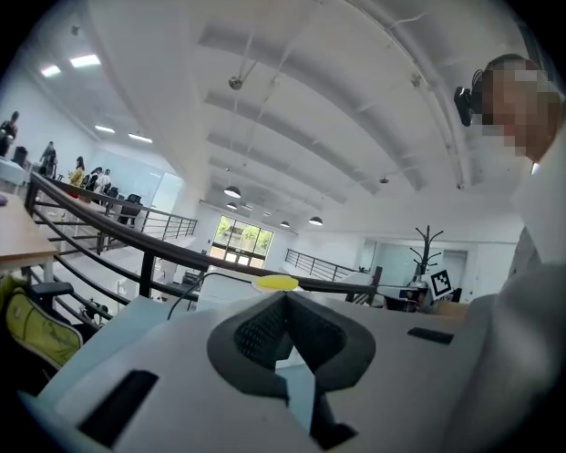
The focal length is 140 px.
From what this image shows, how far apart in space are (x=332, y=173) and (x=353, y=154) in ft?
3.615

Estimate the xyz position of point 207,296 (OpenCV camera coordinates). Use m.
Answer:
(-0.190, 0.177, 0.299)

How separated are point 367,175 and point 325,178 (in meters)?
1.407

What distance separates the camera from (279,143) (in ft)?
11.339

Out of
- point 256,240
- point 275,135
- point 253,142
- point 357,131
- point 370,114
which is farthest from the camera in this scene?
point 256,240

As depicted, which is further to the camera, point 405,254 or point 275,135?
point 405,254

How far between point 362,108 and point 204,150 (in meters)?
4.690

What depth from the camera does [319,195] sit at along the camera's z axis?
5.561 metres

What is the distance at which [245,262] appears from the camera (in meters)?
7.365

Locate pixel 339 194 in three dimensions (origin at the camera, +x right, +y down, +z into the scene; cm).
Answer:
(227.5, -128.5, 522.0)

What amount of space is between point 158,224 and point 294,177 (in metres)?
4.753

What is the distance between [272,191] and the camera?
6.358 meters

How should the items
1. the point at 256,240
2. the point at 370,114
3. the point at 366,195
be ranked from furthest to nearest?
1. the point at 256,240
2. the point at 366,195
3. the point at 370,114

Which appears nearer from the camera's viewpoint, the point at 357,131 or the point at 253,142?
the point at 357,131

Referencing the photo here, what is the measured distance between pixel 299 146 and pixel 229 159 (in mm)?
2903

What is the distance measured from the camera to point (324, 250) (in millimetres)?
5749

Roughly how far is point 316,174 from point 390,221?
2.886 metres

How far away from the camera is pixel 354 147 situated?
2.768m

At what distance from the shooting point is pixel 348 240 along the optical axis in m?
4.935

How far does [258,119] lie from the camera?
2.641 meters

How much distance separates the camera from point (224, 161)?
4.909 meters

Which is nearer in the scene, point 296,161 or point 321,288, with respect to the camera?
point 321,288

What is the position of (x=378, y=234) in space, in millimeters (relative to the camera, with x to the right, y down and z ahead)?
(3082, 273, 3905)
